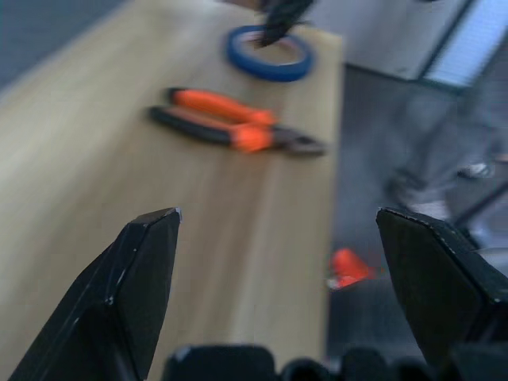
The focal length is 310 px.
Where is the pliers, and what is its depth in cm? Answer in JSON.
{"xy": [207, 115], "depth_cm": 29.4}
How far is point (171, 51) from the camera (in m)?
0.36
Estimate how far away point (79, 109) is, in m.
0.28
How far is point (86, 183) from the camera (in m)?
0.23
